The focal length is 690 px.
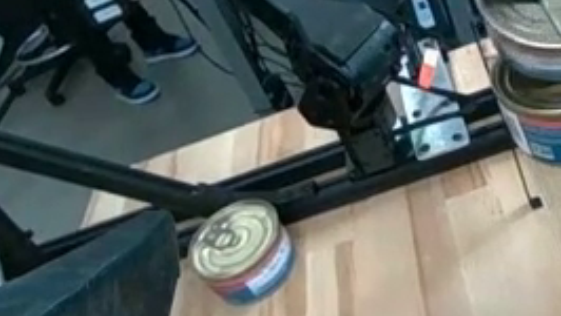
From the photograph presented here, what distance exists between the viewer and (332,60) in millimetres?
539

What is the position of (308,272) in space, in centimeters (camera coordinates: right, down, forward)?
(2.6, 9.9, 60.0)

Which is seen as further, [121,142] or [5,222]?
[121,142]

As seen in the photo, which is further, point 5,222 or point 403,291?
point 5,222

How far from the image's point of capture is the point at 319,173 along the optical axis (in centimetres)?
68.0

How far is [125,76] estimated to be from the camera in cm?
301.3

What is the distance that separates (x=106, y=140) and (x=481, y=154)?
237.0 centimetres

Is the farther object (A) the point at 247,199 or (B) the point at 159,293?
(A) the point at 247,199

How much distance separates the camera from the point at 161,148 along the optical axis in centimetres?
256.1

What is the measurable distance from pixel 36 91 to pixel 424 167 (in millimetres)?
3217

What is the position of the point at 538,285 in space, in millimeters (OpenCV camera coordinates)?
(187, 93, 481)

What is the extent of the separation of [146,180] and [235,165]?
0.15 m

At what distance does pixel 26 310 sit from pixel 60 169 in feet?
1.89

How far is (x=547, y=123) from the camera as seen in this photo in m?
0.34

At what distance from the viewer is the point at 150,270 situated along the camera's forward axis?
0.320ft

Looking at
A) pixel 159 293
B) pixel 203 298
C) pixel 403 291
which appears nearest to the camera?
pixel 159 293

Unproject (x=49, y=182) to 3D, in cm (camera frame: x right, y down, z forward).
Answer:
(-85.7, 8.7, 273.0)

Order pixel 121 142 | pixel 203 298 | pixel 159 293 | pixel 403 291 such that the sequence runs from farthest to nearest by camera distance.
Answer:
pixel 121 142, pixel 203 298, pixel 403 291, pixel 159 293

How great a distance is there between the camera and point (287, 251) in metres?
0.60

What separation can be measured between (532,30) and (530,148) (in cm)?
7.0

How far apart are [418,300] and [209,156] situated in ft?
1.18

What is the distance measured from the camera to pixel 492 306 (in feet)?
1.60

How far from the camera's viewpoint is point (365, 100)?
22.39 inches
